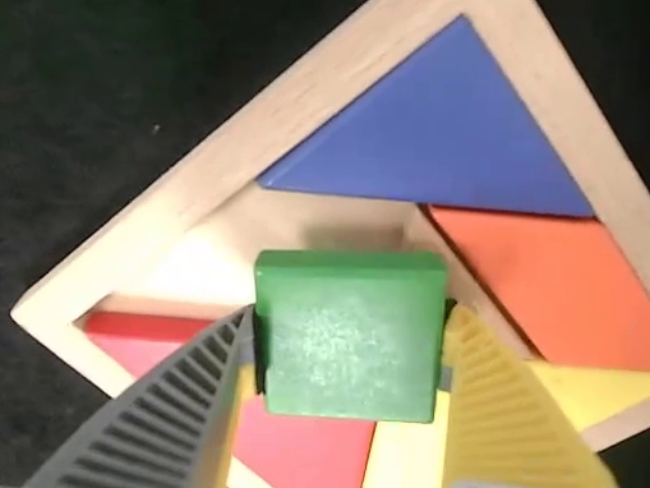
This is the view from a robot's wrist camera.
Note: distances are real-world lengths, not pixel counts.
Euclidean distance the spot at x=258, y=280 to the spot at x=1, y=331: 70 millimetres
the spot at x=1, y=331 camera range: 136 millimetres
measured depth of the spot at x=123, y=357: 134 millimetres
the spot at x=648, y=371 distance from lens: 141 millimetres
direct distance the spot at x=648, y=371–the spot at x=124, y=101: 131 millimetres
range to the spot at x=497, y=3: 99 millimetres
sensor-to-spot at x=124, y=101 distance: 110 millimetres
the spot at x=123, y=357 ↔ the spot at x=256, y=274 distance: 44 millimetres
